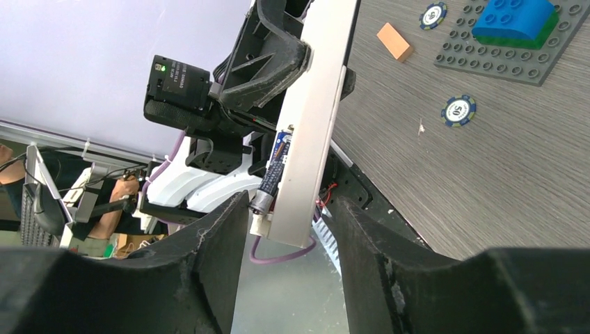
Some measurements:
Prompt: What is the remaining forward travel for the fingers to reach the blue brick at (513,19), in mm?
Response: 212 mm

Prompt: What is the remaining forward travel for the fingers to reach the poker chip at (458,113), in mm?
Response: 195 mm

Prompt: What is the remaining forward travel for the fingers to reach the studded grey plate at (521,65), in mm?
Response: 196 mm

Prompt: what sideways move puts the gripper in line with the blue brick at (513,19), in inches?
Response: Right 8.3 in

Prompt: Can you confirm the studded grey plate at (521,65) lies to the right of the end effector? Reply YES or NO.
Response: YES

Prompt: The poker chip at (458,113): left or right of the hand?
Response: Right

